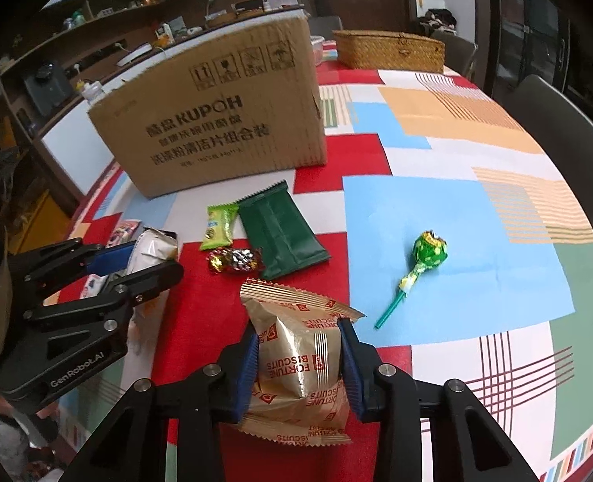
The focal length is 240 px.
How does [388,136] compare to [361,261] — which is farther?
[388,136]

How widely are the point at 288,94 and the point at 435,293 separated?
0.188 meters

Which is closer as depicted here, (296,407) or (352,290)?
(296,407)

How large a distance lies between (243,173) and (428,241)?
19.0 centimetres

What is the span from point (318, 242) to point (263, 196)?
71 mm

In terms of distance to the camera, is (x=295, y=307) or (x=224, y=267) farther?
(x=224, y=267)

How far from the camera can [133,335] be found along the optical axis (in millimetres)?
166

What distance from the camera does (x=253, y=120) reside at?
0.191m

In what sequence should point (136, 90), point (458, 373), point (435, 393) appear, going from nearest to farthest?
point (435, 393)
point (458, 373)
point (136, 90)

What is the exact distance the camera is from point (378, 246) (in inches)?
6.84

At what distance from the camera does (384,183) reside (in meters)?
0.211

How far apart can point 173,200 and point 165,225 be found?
1.56 inches

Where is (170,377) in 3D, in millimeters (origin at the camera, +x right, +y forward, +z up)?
(-95, 141, -100)

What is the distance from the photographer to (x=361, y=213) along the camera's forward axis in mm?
195

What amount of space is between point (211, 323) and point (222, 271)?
0.043 metres

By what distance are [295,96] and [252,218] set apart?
11.0 centimetres

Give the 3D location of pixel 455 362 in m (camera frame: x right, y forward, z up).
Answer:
(0.101, 0.114, -0.075)

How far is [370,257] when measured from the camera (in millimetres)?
170

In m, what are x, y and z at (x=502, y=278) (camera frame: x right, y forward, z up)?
(0.162, 0.136, -0.025)

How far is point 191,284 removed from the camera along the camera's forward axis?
0.608 ft

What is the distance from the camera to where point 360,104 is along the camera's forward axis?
0.318 metres

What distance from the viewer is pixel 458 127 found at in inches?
10.15

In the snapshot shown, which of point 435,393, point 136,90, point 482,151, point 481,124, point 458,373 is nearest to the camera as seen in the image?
point 435,393
